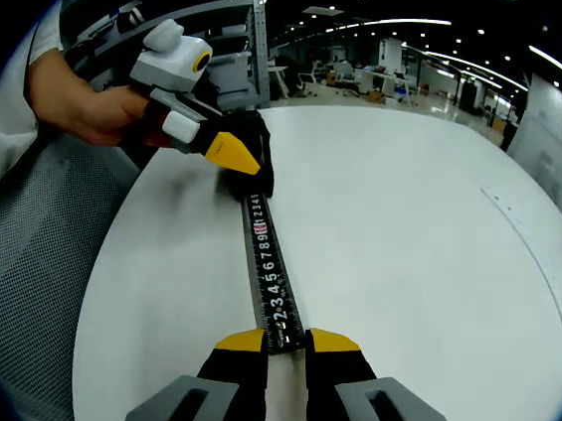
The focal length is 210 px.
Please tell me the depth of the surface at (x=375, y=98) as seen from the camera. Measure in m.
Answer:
About 3.603m from the camera.
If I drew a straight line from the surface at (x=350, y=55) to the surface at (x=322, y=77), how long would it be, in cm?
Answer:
They're about 131.5cm apart.
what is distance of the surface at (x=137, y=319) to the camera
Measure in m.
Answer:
Depth: 0.126m.
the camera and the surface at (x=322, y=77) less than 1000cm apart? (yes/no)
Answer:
Yes.
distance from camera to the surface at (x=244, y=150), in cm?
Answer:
It's roughly 18.9cm from the lens.
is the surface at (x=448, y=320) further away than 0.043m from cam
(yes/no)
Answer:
Yes.
